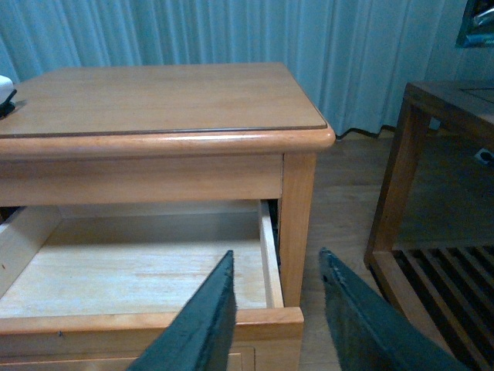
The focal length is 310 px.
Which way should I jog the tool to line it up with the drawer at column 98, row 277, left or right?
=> Left, that's it.
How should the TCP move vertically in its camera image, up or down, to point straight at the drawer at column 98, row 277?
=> Shift down.
